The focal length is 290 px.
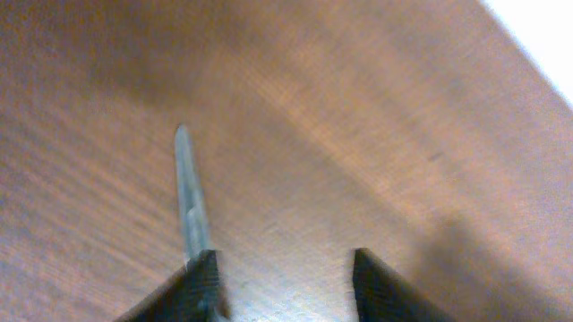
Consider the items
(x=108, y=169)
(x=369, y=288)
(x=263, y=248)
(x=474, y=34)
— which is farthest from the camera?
(x=474, y=34)

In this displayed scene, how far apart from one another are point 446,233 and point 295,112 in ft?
0.412

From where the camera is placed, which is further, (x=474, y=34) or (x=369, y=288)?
(x=474, y=34)

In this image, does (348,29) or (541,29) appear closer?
(348,29)

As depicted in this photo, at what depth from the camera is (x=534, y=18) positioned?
0.596ft

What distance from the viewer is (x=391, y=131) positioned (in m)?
0.171

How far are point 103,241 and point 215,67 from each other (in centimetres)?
9.8

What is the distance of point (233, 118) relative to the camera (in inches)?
5.76

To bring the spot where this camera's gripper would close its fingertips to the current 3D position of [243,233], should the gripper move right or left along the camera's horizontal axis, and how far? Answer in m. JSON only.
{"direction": "left", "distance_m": 0.022}

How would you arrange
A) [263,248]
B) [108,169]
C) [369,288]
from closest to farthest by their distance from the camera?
1. [369,288]
2. [108,169]
3. [263,248]

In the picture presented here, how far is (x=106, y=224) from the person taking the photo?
13.4 centimetres

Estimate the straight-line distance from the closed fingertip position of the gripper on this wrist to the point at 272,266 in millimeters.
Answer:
66

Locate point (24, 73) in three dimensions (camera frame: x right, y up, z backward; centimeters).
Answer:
(-11.2, 3.7, -12.2)

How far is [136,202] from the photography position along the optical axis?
0.137m

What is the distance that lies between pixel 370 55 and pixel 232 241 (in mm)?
127

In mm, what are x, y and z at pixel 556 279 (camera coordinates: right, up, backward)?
(201, -88, -215)

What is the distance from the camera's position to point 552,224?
211 millimetres

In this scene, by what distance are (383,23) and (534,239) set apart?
0.614 feet

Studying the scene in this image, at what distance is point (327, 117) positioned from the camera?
16.0 centimetres

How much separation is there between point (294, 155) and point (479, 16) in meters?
0.150

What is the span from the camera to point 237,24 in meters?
0.144

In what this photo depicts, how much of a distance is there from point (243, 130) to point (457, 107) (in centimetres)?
13.6

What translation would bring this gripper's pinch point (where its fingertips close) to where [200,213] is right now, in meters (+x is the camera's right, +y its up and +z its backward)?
(-0.043, 0.008, -0.050)

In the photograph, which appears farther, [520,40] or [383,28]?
[520,40]

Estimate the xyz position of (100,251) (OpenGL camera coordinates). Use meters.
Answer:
(-0.087, -0.042, -0.134)

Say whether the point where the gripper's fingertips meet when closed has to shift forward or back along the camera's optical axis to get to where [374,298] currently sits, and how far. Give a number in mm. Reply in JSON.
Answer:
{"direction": "back", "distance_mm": 21}

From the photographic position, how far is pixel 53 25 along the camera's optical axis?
0.407 ft
